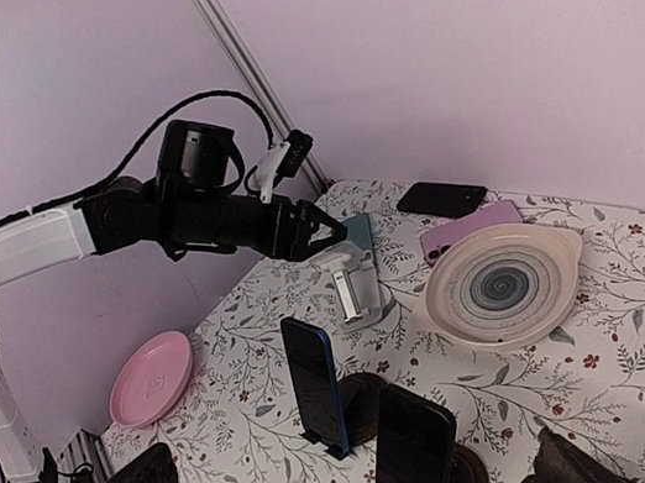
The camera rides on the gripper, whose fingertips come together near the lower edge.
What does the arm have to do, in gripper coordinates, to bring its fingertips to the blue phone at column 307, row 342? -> left 4.2 centimetres, down 15.2 centimetres, forward 25.1 centimetres
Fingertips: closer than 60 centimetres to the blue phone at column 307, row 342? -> yes
